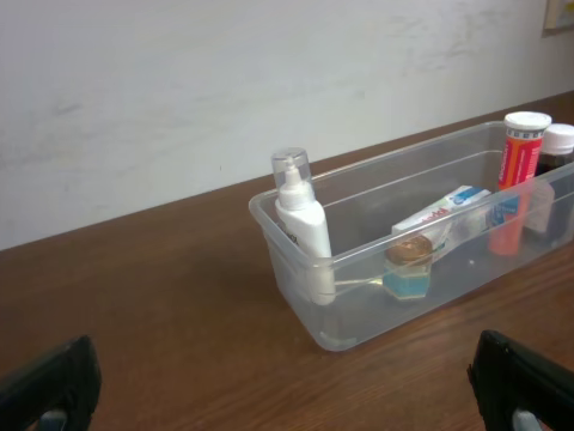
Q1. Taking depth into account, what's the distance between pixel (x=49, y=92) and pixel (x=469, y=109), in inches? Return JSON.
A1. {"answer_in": 28.7}

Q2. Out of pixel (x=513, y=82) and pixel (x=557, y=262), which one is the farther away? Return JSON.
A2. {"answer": "pixel (x=513, y=82)"}

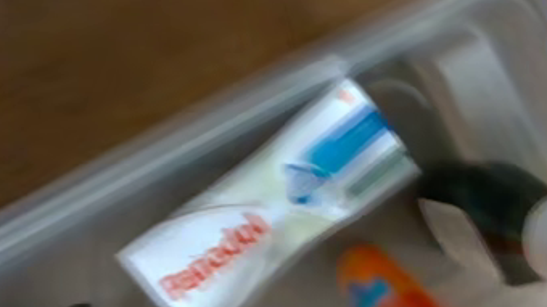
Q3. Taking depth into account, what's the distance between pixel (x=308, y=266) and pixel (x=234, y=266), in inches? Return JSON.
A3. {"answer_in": 2.0}

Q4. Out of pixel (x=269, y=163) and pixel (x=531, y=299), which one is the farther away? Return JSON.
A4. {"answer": "pixel (x=531, y=299)"}

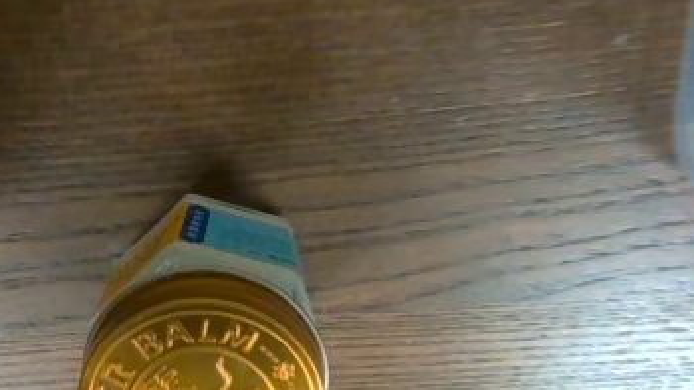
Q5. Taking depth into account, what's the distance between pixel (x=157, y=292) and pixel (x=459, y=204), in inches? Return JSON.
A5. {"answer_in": 3.0}

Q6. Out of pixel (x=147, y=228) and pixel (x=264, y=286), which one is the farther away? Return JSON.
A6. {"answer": "pixel (x=147, y=228)"}

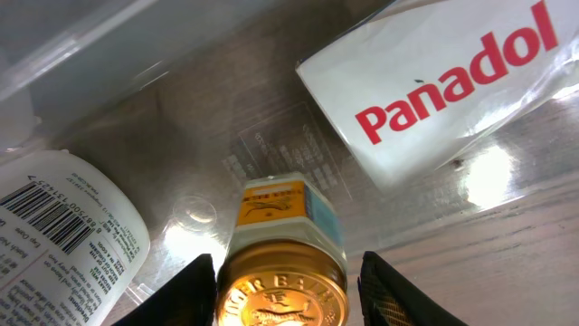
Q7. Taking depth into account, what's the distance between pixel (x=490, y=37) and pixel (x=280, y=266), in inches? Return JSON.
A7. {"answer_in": 3.0}

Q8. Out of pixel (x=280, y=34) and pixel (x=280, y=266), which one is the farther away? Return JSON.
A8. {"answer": "pixel (x=280, y=34)"}

